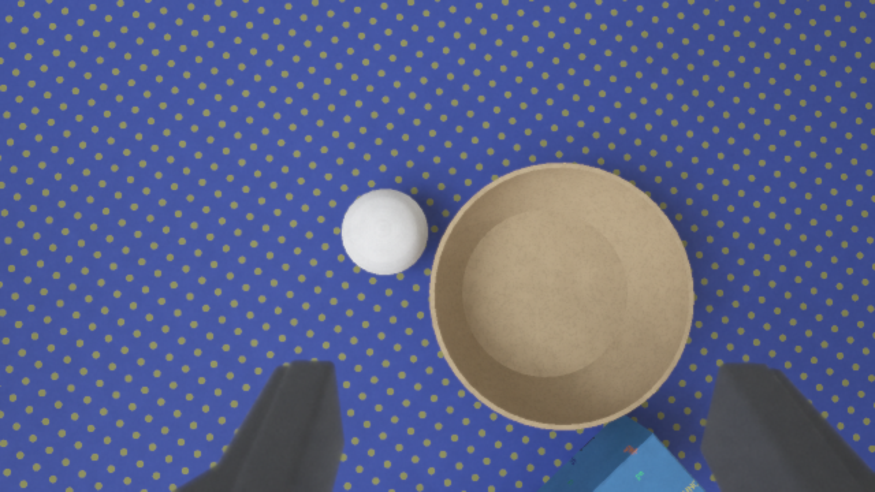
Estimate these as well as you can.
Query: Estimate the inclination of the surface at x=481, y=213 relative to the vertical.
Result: 26 degrees.
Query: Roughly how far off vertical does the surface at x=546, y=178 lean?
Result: 18 degrees.
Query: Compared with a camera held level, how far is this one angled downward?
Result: 86 degrees.
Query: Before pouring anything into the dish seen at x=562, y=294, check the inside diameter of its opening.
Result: 4.7 in.
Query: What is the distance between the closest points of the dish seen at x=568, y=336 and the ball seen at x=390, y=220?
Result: 0.4 in.
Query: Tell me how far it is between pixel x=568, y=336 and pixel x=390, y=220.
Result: 4.5 in.
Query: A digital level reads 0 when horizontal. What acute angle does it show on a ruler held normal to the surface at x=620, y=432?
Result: 0 degrees.
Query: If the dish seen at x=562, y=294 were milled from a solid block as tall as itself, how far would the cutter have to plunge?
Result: 1.4 in.
